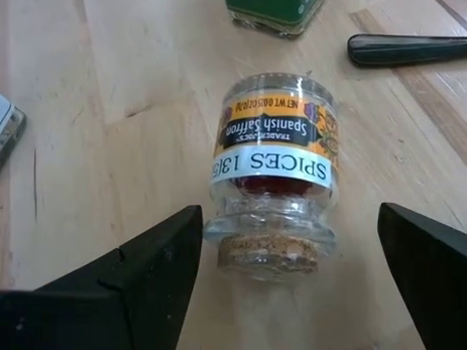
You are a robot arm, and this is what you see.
1. What planar nudge makes the fingers point straight at the green-lidded spice jar at (275, 10)?
(1) left by 6 millimeters, down by 70 millimeters
(2) left by 6 millimeters, up by 70 millimeters
2
